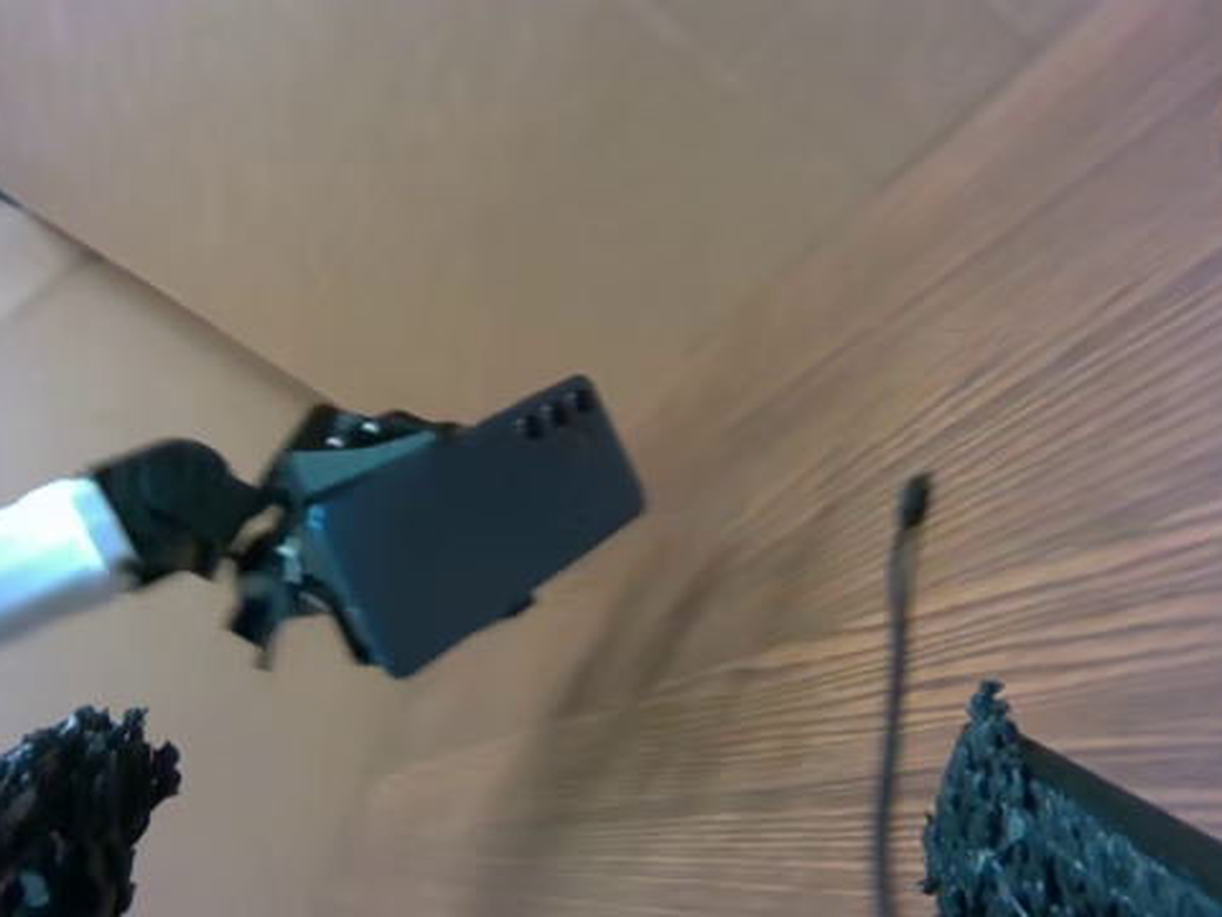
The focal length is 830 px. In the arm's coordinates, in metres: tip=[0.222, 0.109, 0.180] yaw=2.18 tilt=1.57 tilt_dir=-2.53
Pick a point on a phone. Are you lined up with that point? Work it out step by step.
Phone: pixel (469, 520)
Spot straight below the gripper: below the picture
Error right in the picture: about -0.099 m
Error up in the picture: about 0.228 m
Picture right, in the arm's axes = (cos(yaw), sin(yaw)) = (cos(2.18), sin(2.18)) = (-0.572, 0.820)
Picture up, in the arm's axes = (-sin(yaw), cos(yaw)) = (-0.820, -0.572)
Move = error right * picture right + error up * picture up = -0.099 * (-0.572, 0.820) + 0.228 * (-0.820, -0.572) = (-0.130, -0.212) m
New position = tip + move = (0.222, 0.109) + (-0.130, -0.212) = (0.092, -0.103) m
Distance to move = sqrt((-0.130)^2 + (-0.212)^2) = 0.249 m
Lined up (within 0.02 m)? 0.249 >= 0.02, so no
